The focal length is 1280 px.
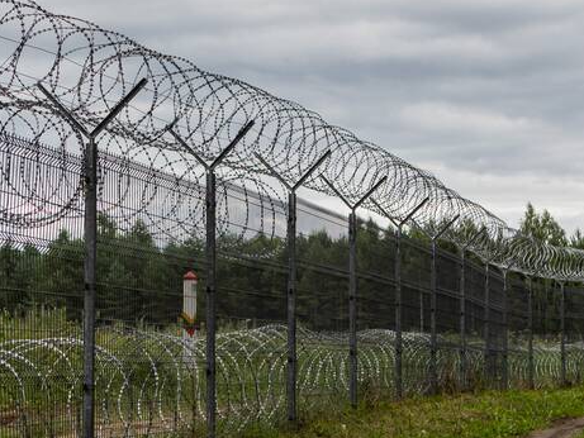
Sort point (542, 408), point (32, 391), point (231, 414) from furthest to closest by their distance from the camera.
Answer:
point (542, 408)
point (231, 414)
point (32, 391)

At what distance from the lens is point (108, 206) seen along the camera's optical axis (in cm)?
983

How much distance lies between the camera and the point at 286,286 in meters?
13.9

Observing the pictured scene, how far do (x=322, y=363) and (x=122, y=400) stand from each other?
16.6ft

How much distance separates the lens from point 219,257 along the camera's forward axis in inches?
482

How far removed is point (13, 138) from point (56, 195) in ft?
2.41

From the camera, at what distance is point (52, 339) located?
896 centimetres

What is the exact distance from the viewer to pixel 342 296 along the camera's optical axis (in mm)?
15797

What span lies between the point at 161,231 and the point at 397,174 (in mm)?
6655

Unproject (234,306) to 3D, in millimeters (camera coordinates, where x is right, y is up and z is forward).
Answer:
(-558, -854, 12531)

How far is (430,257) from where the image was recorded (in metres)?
19.4

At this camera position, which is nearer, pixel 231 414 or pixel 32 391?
pixel 32 391

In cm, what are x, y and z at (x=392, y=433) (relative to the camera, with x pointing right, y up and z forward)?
(107, -231, 1416)

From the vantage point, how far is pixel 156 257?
10.9 m

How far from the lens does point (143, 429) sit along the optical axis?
10.6 metres

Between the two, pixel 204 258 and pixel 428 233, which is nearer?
pixel 204 258

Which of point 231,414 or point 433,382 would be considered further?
point 433,382

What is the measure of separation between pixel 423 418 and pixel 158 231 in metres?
5.84

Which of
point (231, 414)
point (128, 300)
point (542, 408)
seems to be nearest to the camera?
point (128, 300)

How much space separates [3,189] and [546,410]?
1234 cm

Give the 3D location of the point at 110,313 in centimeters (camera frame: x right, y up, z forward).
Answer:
(-140, -73, 987)

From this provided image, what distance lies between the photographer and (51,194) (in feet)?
29.5

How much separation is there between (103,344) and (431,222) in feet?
33.1
